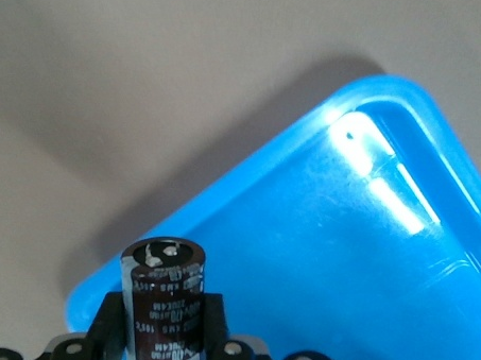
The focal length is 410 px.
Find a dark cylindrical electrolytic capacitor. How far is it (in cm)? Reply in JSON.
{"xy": [162, 269], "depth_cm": 13.7}
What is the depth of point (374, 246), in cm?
27.2
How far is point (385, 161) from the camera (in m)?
0.25
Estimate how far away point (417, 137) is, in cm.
22.8
